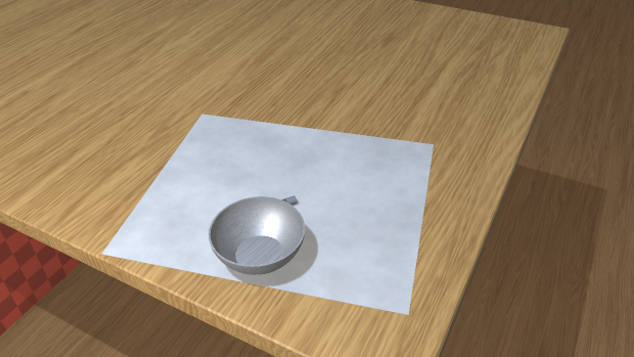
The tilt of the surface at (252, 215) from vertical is 32°.
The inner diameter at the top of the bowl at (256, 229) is 10.1 cm.
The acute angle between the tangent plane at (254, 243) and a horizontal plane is 0°.
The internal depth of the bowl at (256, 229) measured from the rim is 3.9 cm.
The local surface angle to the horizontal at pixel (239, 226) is 51°.
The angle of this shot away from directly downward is 49°.
